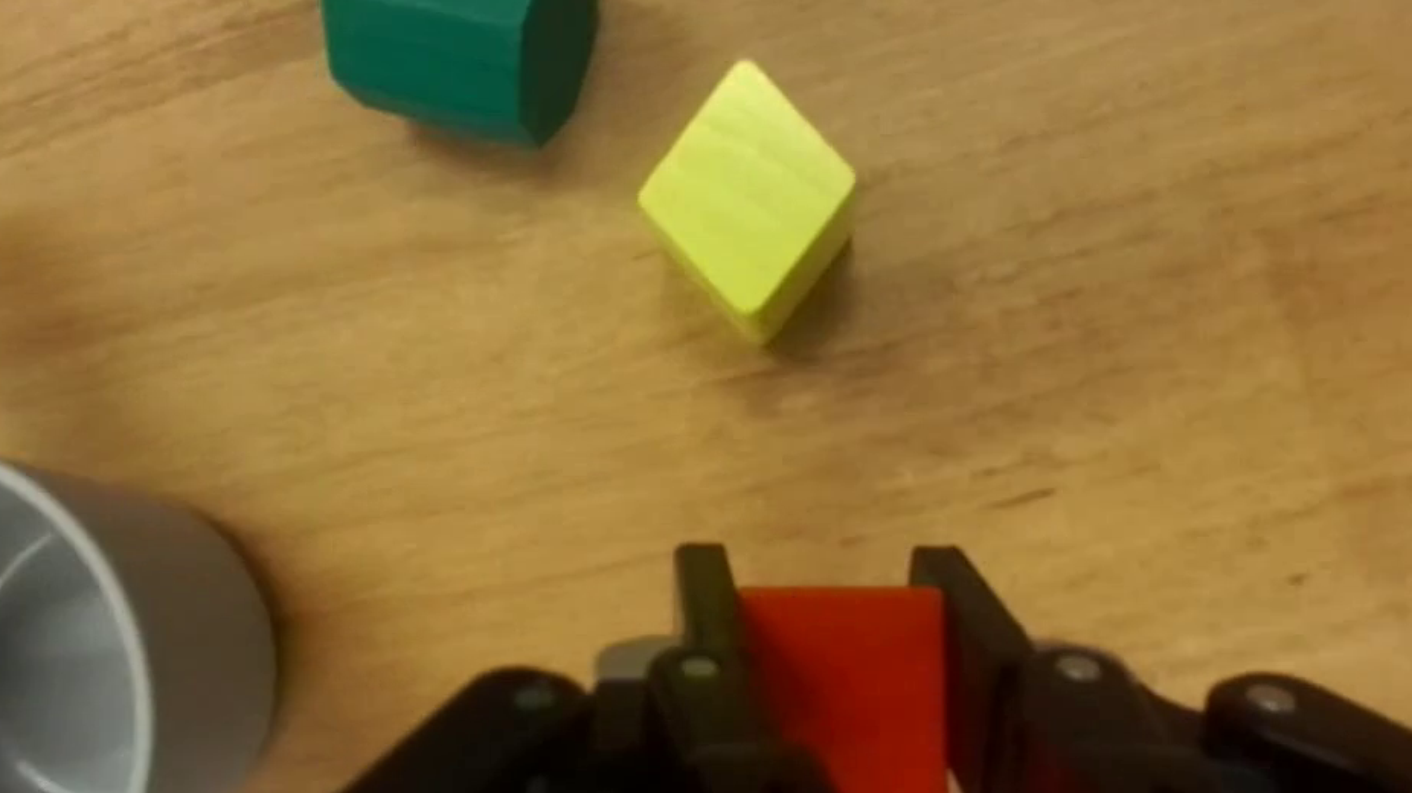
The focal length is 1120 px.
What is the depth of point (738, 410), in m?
0.21
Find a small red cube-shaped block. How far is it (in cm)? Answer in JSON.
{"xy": [872, 687], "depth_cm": 15.1}
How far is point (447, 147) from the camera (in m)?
0.22
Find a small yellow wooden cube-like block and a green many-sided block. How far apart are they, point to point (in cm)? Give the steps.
Small yellow wooden cube-like block: pixel (744, 192), depth ~ 17.8 cm
Green many-sided block: pixel (435, 29), depth ~ 18.6 cm
Difference across the image ~ 5.9 cm
Depth difference = 18.6 - 17.8 = 0.8 cm
Distance = sqrt(difference across the image**2 + depth difference**2) = sqrt(5.9**2 + 0.8**2) = 6.0 cm
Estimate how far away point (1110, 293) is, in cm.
20.1
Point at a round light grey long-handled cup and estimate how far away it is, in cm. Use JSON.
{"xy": [203, 633], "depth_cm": 19.1}
